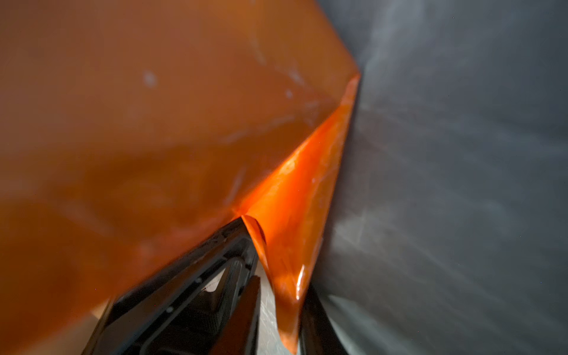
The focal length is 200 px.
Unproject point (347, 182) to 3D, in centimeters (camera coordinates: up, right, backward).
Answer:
(-0.3, 2.0, -5.8)

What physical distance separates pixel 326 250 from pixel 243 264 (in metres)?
0.052

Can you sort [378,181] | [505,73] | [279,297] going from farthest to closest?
1. [279,297]
2. [378,181]
3. [505,73]

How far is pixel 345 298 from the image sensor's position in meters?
0.075

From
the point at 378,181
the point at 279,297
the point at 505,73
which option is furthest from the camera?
the point at 279,297

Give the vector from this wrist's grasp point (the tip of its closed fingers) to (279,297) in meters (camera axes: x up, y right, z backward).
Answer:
(0.005, 0.002, 0.018)

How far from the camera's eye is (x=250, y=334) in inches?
2.53

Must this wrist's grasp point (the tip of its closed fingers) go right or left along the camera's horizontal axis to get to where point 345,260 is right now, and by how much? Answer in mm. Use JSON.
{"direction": "right", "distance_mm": 24}

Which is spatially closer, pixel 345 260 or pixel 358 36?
pixel 358 36

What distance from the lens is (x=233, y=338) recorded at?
0.060m

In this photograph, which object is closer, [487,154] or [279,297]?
[487,154]

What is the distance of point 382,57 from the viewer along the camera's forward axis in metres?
0.041

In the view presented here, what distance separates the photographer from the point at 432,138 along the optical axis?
0.038 metres

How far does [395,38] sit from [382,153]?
0.072 ft

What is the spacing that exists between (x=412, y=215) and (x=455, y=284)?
1.6 cm

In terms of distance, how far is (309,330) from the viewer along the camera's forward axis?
63 millimetres

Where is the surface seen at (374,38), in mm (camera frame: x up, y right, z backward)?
(26, 20, -41)

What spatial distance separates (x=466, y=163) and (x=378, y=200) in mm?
20

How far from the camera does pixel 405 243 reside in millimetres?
49

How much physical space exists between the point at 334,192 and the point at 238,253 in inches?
2.64

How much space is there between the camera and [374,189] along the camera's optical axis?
0.170 ft

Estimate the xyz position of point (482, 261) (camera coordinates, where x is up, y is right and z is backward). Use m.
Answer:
(-0.016, 0.039, -0.038)

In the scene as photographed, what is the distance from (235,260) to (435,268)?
0.085 m

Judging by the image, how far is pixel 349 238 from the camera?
0.209 feet

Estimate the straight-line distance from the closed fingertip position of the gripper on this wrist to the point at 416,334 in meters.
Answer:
0.056
